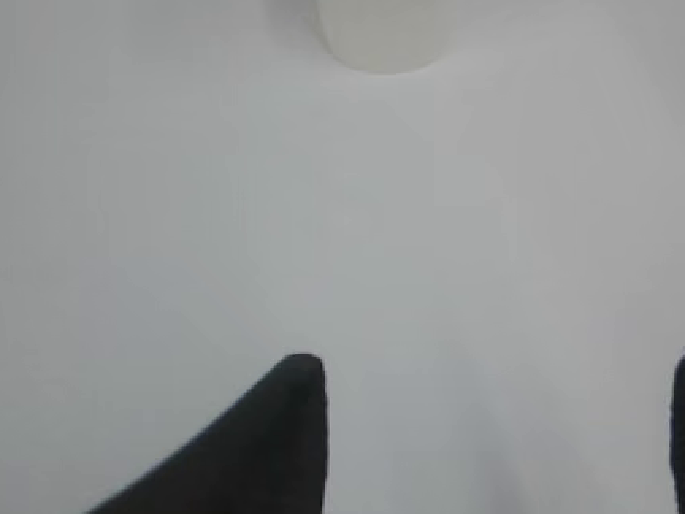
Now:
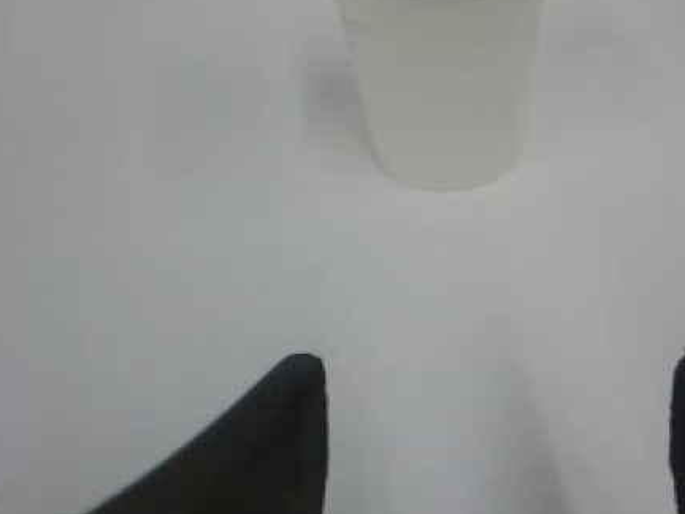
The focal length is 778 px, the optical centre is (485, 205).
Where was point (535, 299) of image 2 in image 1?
[459, 148]
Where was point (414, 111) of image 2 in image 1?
[361, 1]
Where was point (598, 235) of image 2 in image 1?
[510, 104]
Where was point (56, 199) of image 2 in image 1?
[58, 76]
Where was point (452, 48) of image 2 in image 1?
out of view
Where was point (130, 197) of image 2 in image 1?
[122, 75]
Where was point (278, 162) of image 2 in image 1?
[246, 50]
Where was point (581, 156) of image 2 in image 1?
[498, 47]
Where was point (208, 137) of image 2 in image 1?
[184, 30]
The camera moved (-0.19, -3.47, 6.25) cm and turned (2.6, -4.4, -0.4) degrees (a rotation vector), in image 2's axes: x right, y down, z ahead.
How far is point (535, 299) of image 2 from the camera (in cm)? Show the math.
Match in image 1: (459, 148)
Lens distortion: small
With the camera's turn undone = (459, 148) rotated by (-2.6, 4.4, 0.4) degrees = (519, 183)
Shift in y = 183 − 299 = -116 px
Pixels from centre = 183 − 205 = -22 px
Depth = (focal length × move down − pixels from centre × move ahead) / shift = (778 × (-3.47) − (-22) × 6.25) / (-116) = (-2699.66 − (-137.5)) / (-116) = -2562.16 / (-116) = 22.1 cm
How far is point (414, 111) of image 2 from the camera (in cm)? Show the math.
Match in image 1: (361, 1)
Lens distortion: small
With the camera's turn undone = (361, 1) rotated by (-2.6, 4.4, 0.4) degrees = (424, 39)
Shift in y = 39 − 111 = -72 px
Pixels from centre = 39 − 205 = -166 px
Depth = (focal length × move down − pixels from centre × move ahead) / shift = (778 × (-3.47) − (-166) × 6.25) / (-72) = (-2699.66 − (-1037.5)) / (-72) = -1662.16 / (-72) = 23.1 cm
